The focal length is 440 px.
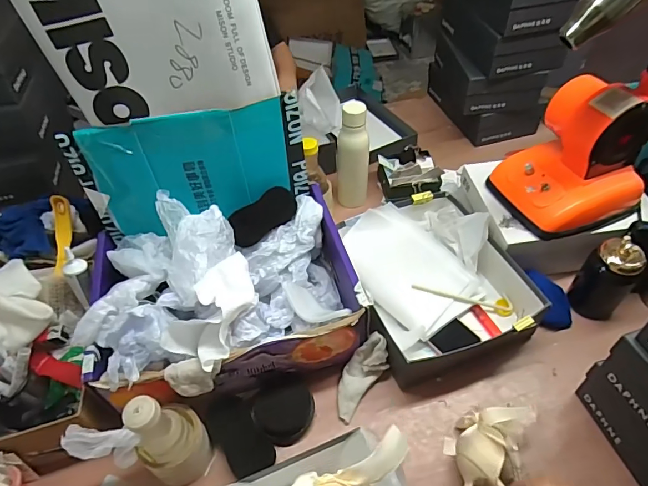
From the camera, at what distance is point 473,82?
97.3 cm

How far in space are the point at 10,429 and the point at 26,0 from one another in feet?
1.967

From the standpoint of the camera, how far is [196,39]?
23.05 inches

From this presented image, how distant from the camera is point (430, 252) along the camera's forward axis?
0.801 metres

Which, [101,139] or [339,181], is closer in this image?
[101,139]

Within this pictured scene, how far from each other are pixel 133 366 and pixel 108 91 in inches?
14.87

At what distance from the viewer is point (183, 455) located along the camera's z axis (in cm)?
58.4

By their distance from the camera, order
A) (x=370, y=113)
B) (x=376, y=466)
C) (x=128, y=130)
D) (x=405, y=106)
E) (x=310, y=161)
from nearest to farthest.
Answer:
(x=376, y=466), (x=128, y=130), (x=310, y=161), (x=370, y=113), (x=405, y=106)

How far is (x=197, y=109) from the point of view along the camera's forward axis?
2.143 ft

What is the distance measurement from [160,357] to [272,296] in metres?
0.212

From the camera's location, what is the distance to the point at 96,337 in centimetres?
61.9

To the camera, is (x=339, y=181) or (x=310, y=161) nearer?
(x=310, y=161)

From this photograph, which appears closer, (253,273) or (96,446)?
(96,446)

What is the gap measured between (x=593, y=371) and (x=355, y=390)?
34.1 cm

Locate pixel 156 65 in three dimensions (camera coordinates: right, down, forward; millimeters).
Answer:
(-229, -243, 601)

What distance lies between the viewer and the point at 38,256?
807mm

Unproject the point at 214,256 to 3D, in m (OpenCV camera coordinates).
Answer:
(-0.169, 0.021, 0.678)

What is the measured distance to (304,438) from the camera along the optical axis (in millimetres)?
661

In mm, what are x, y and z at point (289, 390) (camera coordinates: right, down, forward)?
(-54, 232, 690)

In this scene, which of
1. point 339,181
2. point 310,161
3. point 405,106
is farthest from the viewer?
point 405,106

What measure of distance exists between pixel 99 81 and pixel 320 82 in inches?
22.47

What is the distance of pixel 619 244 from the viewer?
682 millimetres

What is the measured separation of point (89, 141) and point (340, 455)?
574 mm
